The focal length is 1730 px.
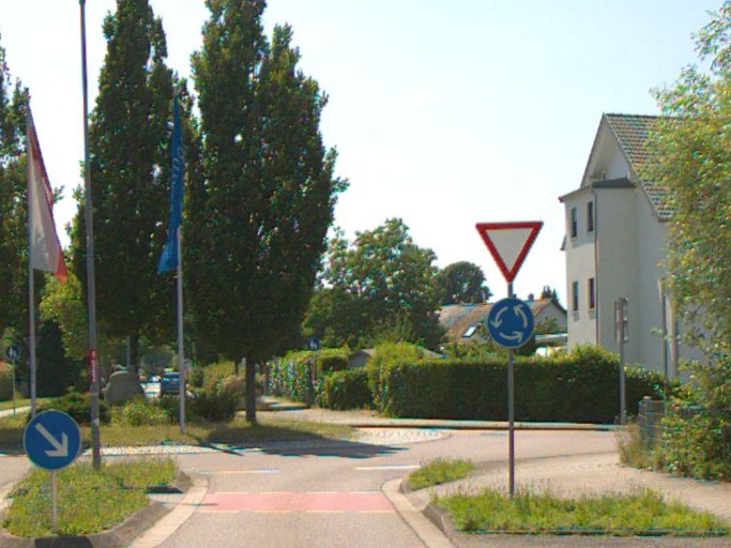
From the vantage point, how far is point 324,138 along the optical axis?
43.3 meters

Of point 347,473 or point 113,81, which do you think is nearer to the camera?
point 347,473

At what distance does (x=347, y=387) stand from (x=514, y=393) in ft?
48.3

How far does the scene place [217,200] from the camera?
138 ft

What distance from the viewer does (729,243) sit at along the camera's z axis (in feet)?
73.4

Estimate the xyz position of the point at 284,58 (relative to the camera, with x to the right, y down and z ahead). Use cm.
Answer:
(-201, -502, 4263)

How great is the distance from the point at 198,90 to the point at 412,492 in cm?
1921

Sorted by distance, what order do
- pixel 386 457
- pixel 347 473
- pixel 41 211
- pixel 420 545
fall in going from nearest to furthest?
pixel 420 545
pixel 347 473
pixel 386 457
pixel 41 211

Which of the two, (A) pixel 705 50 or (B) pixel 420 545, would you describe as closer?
(B) pixel 420 545

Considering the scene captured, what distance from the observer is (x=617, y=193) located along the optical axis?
218 ft

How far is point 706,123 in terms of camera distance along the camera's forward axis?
22046 millimetres

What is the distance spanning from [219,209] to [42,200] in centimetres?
429

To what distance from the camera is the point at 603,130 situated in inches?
2706

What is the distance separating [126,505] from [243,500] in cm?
473

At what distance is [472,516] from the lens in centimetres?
1937

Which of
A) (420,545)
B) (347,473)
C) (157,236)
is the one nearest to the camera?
(420,545)

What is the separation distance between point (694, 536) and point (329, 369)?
2303 inches

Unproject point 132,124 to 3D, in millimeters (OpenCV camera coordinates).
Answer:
(-6632, -4018, 49054)

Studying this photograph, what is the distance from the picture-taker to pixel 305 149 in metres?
43.6

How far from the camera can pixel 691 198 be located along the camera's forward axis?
23288 mm

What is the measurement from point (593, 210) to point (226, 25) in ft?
85.4

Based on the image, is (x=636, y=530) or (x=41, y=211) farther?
(x=41, y=211)

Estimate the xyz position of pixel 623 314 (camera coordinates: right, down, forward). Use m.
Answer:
(9.77, 1.47, 66.33)
